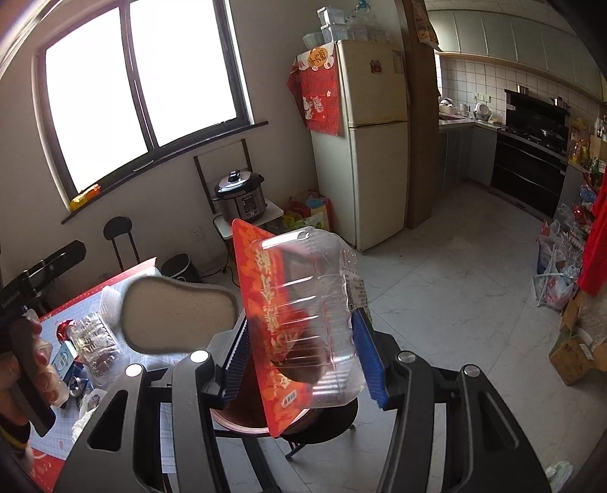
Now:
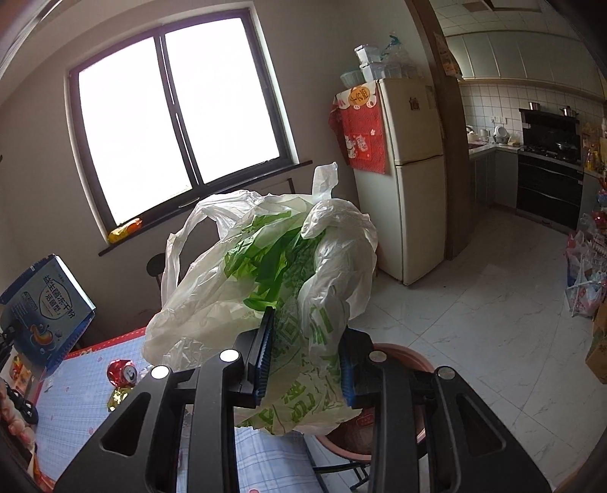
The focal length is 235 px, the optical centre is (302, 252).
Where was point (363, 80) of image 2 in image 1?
[323, 42]
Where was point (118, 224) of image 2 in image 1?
[79, 191]
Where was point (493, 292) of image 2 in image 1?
[452, 267]
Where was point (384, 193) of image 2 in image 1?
[338, 155]
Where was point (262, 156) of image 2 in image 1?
[218, 118]
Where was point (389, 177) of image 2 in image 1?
[342, 140]
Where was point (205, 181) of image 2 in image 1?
[160, 144]
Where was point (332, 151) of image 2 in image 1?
[291, 112]
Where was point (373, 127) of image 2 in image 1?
[329, 89]
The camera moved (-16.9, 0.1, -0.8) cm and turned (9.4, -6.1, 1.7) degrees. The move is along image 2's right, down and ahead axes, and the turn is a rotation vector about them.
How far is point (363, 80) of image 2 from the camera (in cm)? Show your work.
Match in image 1: (323, 42)
Lens distortion: too large to triangulate
Estimated depth ≈ 110.5 cm
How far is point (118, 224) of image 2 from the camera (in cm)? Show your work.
Match in image 1: (79, 191)
Lens distortion: too large to triangulate
Estimated depth ≈ 121.0 cm
